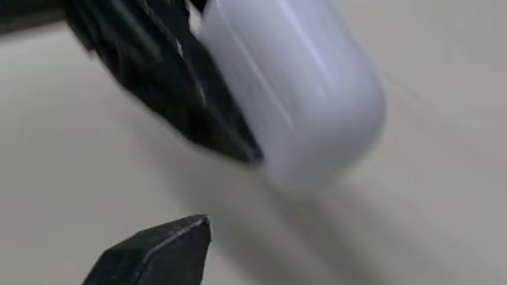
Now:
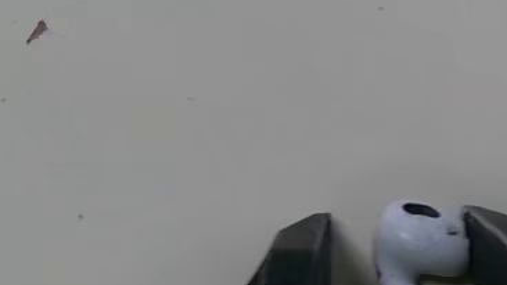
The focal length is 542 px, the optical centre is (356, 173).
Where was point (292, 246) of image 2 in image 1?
on the gripper
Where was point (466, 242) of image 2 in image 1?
moved
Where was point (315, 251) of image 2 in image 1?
on the gripper
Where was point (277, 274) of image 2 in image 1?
on the gripper
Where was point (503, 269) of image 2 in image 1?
on the gripper
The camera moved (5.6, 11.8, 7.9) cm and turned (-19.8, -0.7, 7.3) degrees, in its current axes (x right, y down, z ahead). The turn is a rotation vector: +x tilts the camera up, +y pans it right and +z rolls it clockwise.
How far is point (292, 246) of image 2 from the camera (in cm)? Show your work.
In image 1: it moves with the camera, so can't triangulate
Depth ≈ 7.8 cm
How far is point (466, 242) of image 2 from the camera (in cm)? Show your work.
In image 1: it moved, so can't triangulate
Depth ≈ 8.9 cm
